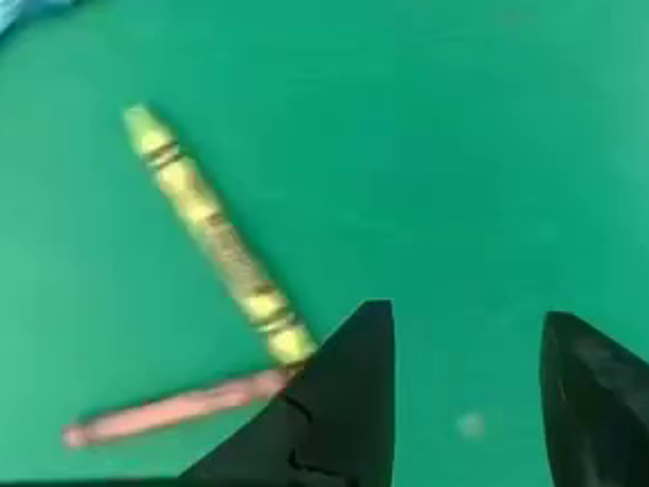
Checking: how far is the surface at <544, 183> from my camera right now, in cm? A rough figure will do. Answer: 20 cm.
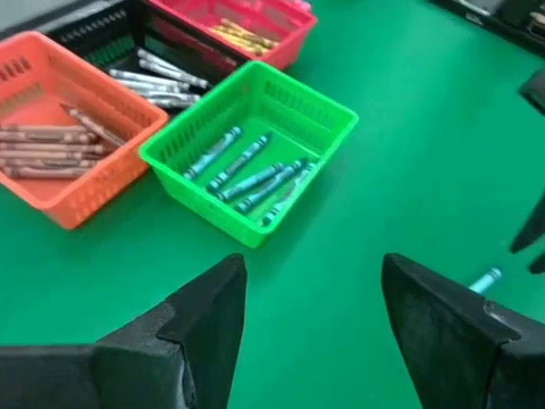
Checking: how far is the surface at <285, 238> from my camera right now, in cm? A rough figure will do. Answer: 31 cm.
